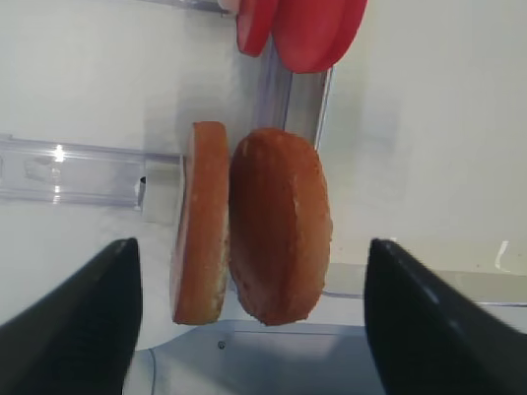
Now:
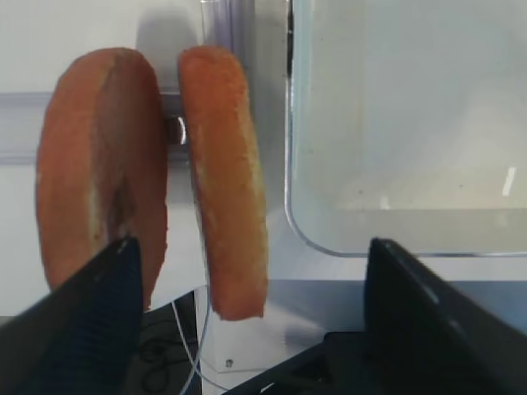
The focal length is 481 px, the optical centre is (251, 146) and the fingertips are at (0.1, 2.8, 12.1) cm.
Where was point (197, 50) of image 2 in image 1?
[276, 130]
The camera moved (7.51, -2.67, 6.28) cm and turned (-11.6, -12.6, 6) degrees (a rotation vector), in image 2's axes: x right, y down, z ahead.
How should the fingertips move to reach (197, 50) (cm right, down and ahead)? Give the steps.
In image 1: (276, 130)
Lens distortion: small
With the camera's turn undone = (276, 130) rotated by (11.6, 12.6, -6) degrees = (380, 19)
Disparity in x = 380 - 197 = 183 px
Pixels from centre = 380 - 251 = 129 px
Depth = (focal length * move right - pixels from centre * move ahead) / disparity = (481 * 7.51 - 129 * 6.28) / 183 = (3612.31 - 810.12) / 183 = 2802.19 / 183 = 15.3 cm
Right of the camera = (x - centre x) * depth / focal length = (197 - 251) * 15.3 / 481 = -1.7 cm
Down from the camera = (y - centre y) * depth / focal length = (50 - 146) * 15.3 / 481 = -3.1 cm
Offset = (right, down, depth) - fingertips = (-1.7, -3.1, 15.3) - (0.1, 2.8, 12.1) = (-1.8, -5.9, 3.2) cm
Between the fingers? no
